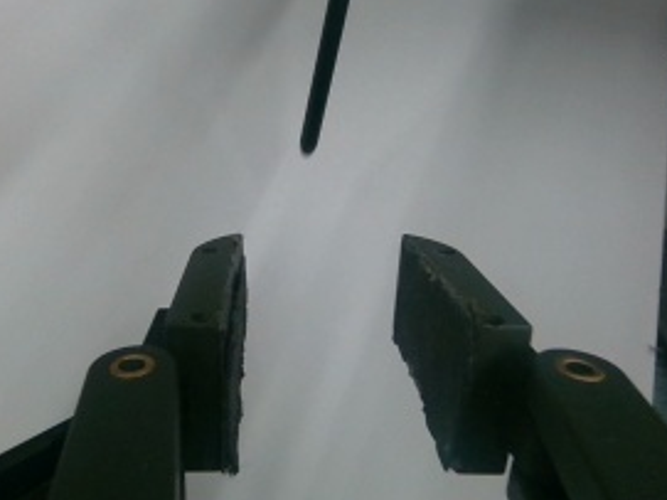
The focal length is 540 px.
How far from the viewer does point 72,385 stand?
0.169 metres

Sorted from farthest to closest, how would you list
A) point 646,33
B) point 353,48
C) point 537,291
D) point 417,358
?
1. point 646,33
2. point 353,48
3. point 537,291
4. point 417,358

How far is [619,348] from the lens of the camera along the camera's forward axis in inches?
8.13

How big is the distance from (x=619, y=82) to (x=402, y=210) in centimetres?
13.6

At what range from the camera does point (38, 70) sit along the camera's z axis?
8.81 inches

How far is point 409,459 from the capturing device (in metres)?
0.177

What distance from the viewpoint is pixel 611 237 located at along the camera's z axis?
0.229m

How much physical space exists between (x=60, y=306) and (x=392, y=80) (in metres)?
0.173

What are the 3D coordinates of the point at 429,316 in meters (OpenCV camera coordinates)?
(0.016, 0.011, 0.092)

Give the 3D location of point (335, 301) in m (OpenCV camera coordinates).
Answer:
(0.000, 0.019, 0.197)

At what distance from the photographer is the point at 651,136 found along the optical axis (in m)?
0.257

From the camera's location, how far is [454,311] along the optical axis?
0.083m

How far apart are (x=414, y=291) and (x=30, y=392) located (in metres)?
0.138

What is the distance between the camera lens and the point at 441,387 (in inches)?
3.37

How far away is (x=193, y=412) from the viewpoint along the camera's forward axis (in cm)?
7.5

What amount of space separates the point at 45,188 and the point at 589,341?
8.43 inches

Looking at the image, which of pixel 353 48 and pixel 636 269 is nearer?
pixel 636 269

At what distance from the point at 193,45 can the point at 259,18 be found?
0.037 m

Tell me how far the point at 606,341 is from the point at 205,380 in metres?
0.178

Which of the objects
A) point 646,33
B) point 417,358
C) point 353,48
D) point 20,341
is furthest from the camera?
point 646,33

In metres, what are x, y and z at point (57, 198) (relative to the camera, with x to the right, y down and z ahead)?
(-0.108, -0.020, 0.198)

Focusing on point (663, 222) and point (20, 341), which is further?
point (663, 222)
